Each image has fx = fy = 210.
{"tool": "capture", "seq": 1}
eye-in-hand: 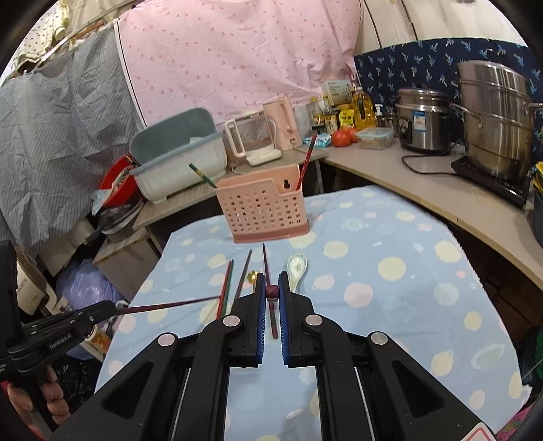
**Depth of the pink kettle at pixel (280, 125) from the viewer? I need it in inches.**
34.0

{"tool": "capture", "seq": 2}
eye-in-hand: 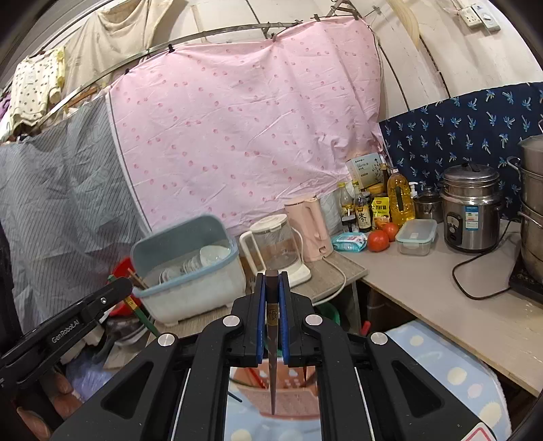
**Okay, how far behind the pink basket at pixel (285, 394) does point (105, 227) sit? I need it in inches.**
18.9

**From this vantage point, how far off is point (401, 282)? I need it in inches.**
21.0

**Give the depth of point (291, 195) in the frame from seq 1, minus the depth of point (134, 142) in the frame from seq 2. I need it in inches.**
-10.7

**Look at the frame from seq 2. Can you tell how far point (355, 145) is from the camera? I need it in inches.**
39.5

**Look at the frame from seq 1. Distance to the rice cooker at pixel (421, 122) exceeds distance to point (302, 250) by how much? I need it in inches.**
5.2

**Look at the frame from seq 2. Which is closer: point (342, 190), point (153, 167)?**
point (153, 167)

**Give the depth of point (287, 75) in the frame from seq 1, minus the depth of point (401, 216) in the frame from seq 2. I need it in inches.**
5.9

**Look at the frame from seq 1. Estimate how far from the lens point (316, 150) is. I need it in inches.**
32.2

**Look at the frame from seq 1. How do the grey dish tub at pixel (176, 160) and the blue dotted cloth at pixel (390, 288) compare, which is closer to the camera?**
blue dotted cloth

